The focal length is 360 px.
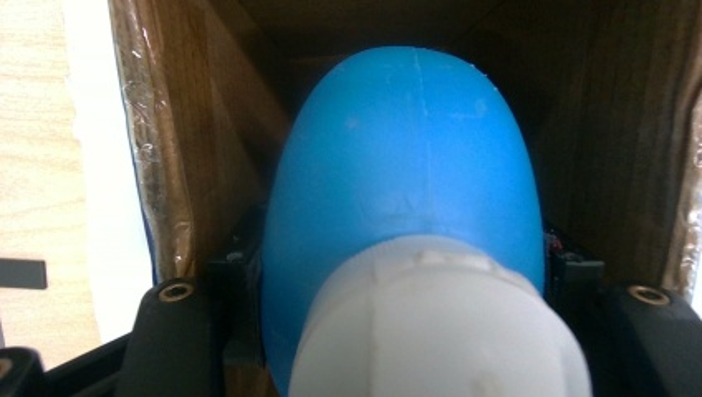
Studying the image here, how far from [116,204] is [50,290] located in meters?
0.089

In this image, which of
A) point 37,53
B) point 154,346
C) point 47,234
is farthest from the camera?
point 47,234

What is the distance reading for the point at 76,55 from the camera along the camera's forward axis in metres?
0.223

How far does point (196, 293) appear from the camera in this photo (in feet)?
0.227

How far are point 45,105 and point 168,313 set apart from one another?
0.252m

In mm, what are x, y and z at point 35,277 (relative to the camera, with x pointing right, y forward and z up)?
(-226, 255, -56)

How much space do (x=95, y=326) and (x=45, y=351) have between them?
4.5cm

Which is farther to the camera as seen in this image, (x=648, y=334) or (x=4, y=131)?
(x=4, y=131)

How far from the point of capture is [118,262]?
245 millimetres

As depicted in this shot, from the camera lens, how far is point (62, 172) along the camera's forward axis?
9.52 inches

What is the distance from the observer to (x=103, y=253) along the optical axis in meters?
0.245

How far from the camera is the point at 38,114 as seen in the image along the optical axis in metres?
0.235

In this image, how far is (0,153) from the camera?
0.240 meters

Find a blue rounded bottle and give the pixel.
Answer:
(406, 157)

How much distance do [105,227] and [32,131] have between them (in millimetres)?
79

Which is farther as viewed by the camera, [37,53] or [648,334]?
[37,53]

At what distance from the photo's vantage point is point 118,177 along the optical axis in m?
0.234

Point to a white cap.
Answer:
(439, 331)

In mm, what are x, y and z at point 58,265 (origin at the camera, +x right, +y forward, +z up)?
(-208, 254, -47)
